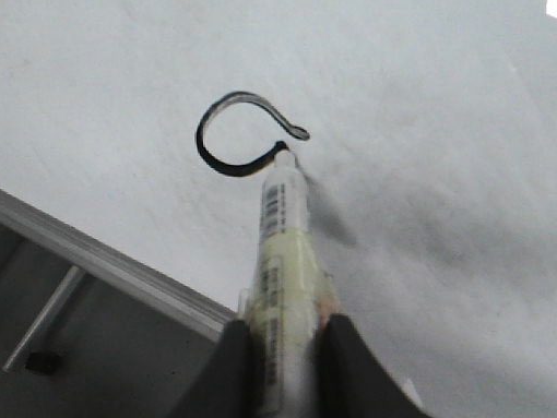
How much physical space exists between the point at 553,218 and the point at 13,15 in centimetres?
21.7

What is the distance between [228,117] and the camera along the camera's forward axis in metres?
0.192

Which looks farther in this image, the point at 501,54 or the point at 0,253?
the point at 0,253

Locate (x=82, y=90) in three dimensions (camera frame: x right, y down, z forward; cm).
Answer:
(-8.1, -4.9, 22.4)

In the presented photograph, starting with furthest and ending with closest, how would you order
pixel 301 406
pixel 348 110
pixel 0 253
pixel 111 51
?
pixel 0 253, pixel 111 51, pixel 348 110, pixel 301 406

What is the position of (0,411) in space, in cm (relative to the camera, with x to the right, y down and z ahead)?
(-60.7, 44.4, 117.9)

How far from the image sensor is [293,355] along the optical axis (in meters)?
0.106

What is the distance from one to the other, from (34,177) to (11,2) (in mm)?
82

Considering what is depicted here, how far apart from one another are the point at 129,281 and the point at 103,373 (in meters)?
1.002

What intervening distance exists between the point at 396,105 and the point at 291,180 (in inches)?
1.52

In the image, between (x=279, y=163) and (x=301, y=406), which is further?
(x=279, y=163)

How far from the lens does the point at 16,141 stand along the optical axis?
26.1 centimetres

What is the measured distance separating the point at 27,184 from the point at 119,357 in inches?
38.43

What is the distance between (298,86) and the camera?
17.3 cm

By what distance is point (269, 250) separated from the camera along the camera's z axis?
5.40 inches

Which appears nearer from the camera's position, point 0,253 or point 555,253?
point 555,253

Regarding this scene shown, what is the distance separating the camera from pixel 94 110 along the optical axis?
0.226 meters

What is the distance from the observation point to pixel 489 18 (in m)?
0.138

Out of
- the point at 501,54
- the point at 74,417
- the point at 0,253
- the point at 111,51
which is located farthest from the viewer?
the point at 0,253

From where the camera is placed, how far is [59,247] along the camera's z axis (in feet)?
0.907

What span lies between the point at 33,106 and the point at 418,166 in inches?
6.95

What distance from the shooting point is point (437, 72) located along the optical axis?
0.490 feet

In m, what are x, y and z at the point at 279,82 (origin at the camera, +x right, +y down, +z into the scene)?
(0.000, -0.042, 0.176)
